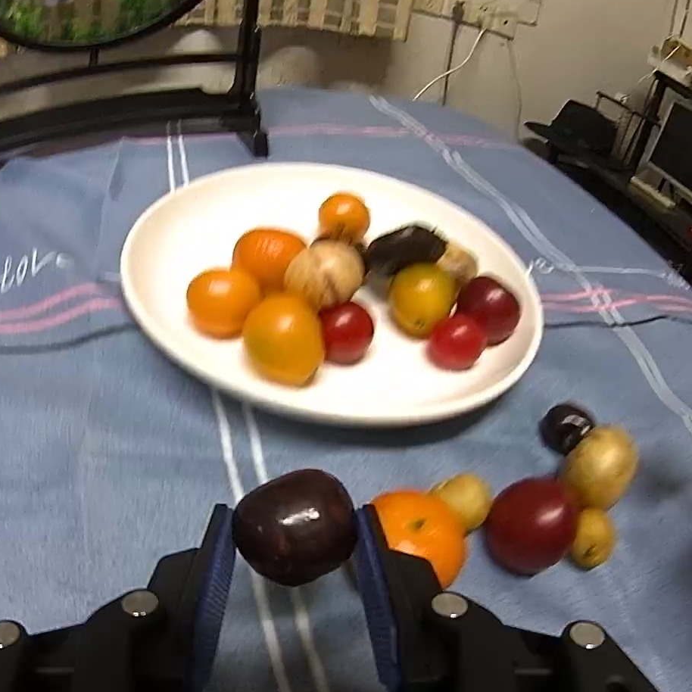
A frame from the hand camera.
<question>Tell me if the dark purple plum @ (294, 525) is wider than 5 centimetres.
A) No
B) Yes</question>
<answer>A)</answer>
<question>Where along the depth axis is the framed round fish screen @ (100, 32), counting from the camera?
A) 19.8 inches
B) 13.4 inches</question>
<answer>B)</answer>
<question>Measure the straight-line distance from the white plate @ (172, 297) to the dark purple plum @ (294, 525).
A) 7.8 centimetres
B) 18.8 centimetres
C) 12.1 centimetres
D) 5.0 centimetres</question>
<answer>B)</answer>
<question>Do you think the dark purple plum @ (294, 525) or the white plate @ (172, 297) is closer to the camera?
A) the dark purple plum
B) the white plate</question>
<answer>A)</answer>
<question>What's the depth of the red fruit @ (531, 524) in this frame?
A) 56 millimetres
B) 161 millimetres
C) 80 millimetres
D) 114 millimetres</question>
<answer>B)</answer>
